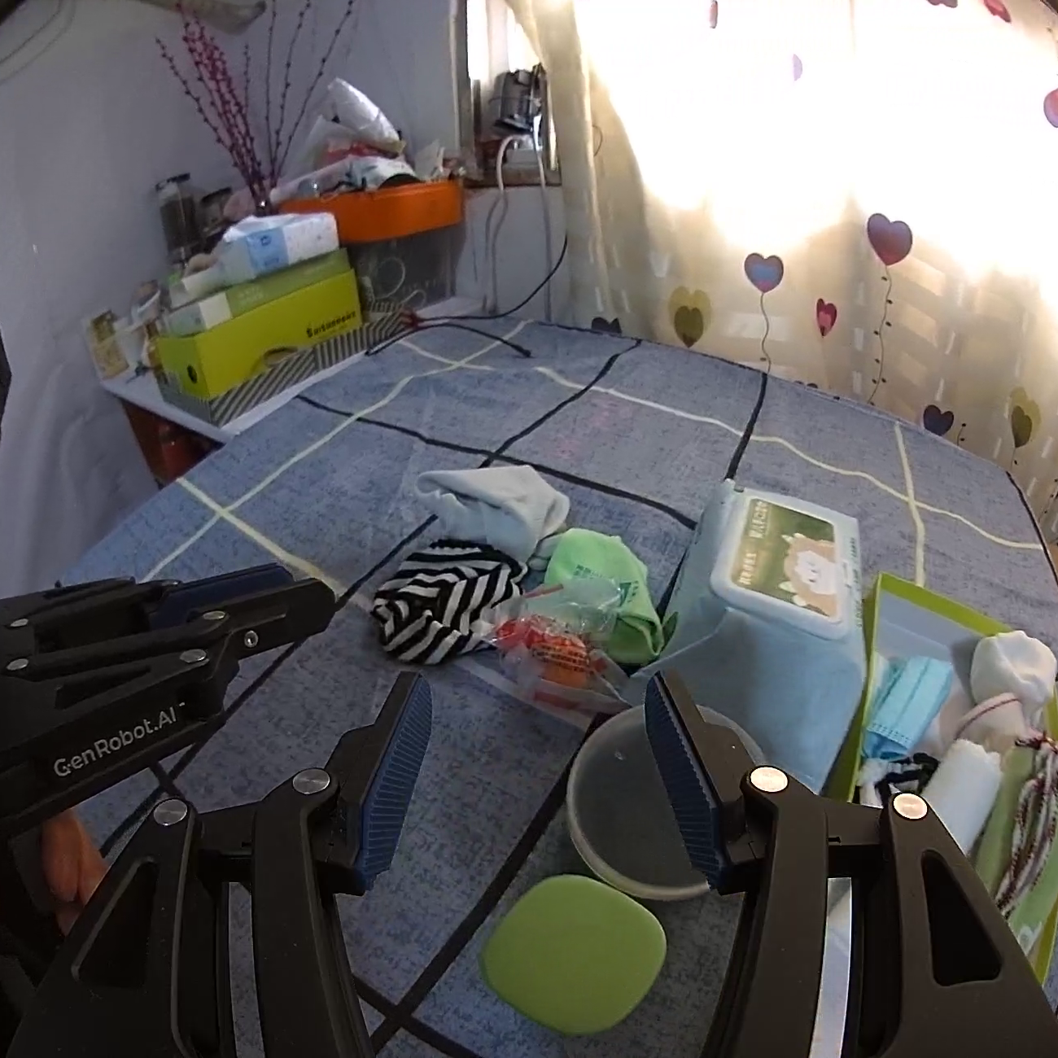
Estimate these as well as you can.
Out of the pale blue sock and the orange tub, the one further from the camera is the orange tub.
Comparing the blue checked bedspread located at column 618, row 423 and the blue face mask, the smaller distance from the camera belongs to the blue face mask.
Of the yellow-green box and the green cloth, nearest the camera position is the green cloth.
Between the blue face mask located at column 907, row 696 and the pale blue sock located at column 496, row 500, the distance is 23.5 cm.
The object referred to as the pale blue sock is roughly 9.2 cm long.
